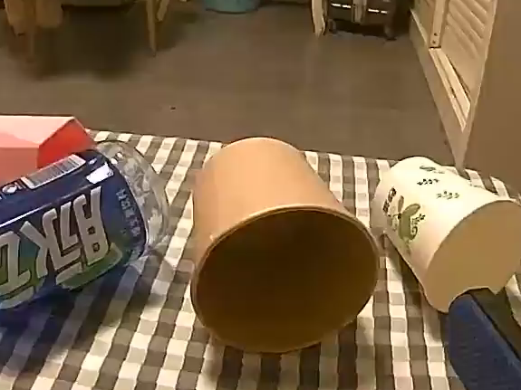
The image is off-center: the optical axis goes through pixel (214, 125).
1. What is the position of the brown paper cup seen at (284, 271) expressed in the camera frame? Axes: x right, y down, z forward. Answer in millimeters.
(39, 83, 309)
